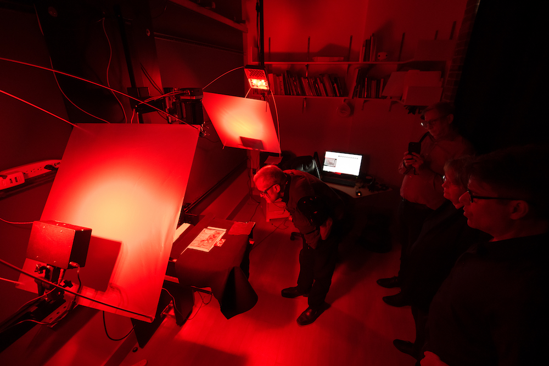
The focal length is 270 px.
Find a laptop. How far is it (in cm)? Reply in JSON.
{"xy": [341, 168], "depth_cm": 242.4}
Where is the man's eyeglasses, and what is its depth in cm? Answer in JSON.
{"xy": [486, 198], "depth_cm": 82.6}
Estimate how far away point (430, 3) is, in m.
1.923
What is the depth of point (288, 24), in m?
2.379
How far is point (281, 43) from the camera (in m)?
2.455
